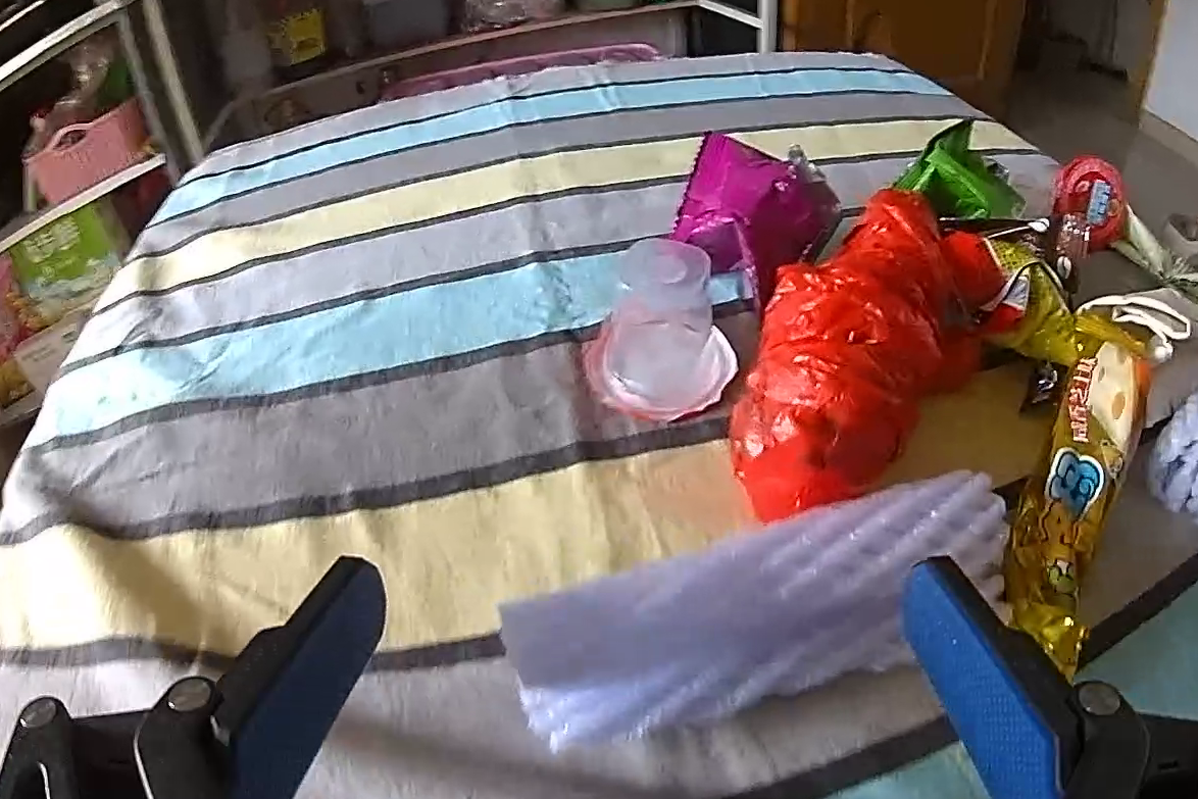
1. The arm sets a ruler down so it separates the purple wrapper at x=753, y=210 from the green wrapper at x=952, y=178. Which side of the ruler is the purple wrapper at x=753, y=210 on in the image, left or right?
left
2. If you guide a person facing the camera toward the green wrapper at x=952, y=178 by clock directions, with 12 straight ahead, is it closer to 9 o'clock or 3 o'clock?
9 o'clock
